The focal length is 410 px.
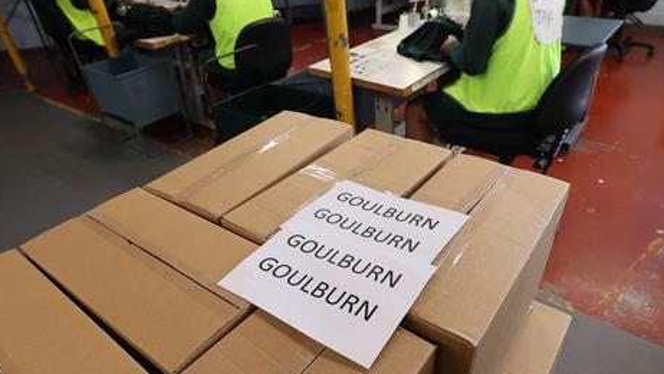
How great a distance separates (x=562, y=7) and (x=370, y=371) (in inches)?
20.4

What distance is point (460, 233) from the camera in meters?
0.68

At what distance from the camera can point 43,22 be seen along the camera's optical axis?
3.81 m

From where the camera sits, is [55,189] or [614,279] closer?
[614,279]

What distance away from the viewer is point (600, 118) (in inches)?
106

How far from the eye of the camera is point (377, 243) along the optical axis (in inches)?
26.1

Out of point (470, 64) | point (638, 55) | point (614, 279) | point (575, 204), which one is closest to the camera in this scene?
point (470, 64)

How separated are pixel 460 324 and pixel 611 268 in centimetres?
146

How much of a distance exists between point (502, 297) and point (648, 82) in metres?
3.59

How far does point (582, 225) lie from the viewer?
184 cm

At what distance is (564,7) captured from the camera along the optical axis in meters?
0.50

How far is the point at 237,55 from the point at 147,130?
128 centimetres

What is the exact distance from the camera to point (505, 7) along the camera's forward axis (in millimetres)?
418

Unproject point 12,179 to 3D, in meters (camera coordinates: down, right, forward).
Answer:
(-0.06, -2.00, 2.69)

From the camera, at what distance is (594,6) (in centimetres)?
320

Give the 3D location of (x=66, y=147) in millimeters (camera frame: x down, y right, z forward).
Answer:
(-291, -1887, 3024)

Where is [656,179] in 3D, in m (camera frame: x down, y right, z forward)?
(-0.04, 1.74, 2.09)

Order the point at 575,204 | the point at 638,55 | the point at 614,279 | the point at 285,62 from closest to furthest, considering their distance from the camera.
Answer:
1. the point at 614,279
2. the point at 575,204
3. the point at 285,62
4. the point at 638,55

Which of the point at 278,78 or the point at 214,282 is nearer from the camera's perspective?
the point at 214,282

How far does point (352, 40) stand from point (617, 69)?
8.34ft

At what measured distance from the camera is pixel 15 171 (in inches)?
109

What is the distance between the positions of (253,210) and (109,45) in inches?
105

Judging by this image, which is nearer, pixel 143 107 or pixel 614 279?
pixel 614 279
